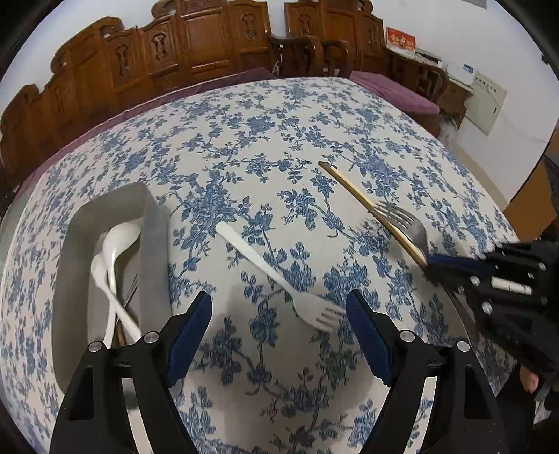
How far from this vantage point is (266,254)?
0.201 m

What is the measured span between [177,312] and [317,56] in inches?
30.60

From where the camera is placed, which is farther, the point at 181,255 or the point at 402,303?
the point at 181,255

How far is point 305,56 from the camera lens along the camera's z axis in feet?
1.874

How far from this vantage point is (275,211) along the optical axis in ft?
0.748

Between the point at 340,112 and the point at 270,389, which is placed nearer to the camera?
the point at 270,389

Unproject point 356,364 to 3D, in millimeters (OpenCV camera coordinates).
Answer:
(63, 103, 144)

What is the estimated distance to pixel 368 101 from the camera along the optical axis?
423 mm

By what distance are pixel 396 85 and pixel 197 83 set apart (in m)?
1.088

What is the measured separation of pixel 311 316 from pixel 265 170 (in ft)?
0.604

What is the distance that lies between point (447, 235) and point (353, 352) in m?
0.189

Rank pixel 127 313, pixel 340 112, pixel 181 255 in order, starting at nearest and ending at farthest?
1. pixel 127 313
2. pixel 181 255
3. pixel 340 112

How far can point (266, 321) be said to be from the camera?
0.548 ft

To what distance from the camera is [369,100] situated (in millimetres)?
430

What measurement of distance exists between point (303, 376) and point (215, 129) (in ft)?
1.234

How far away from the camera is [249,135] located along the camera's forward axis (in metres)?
0.315

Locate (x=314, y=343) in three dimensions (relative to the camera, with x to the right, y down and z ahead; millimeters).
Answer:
(29, 85, 156)

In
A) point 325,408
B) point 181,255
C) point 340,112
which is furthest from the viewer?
point 340,112

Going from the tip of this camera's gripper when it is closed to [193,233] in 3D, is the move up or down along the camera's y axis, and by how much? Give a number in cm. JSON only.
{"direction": "up", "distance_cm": 3.9}

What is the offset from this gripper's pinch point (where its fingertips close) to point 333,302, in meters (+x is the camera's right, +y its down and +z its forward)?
(0.047, 0.021, 0.044)

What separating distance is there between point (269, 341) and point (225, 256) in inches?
3.48

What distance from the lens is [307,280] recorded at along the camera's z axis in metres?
0.186

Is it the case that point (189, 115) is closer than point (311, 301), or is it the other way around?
point (311, 301)

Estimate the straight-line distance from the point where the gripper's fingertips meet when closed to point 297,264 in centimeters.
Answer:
6.7

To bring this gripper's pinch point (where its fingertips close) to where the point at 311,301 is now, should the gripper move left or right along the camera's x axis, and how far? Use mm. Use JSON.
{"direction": "right", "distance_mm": 28}

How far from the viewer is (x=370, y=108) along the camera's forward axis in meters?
0.393

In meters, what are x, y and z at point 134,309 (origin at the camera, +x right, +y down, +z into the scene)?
(-0.140, 0.069, 0.166)
